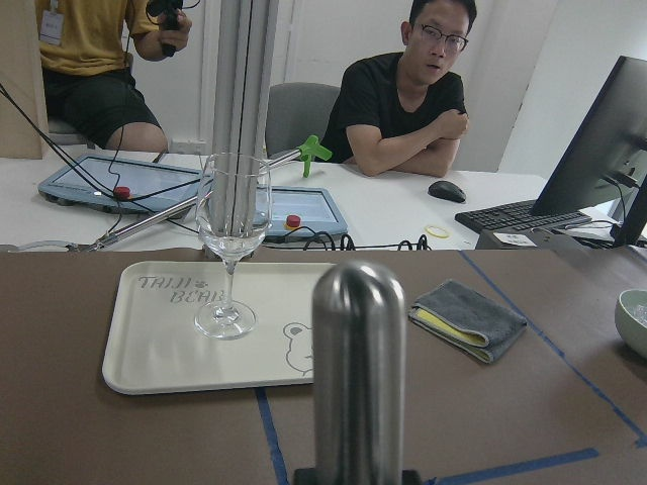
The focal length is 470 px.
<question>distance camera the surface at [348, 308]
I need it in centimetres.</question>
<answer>10.1 cm from the camera.</answer>
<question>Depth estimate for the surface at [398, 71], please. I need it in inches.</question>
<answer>55.7 in.</answer>
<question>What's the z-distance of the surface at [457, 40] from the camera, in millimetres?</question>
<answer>It's 1309 mm away.</answer>
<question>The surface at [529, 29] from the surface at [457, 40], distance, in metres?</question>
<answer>Close to 1.066 m.</answer>
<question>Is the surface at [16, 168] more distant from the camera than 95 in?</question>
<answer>No.</answer>
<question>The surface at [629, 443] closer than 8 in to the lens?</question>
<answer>No.</answer>
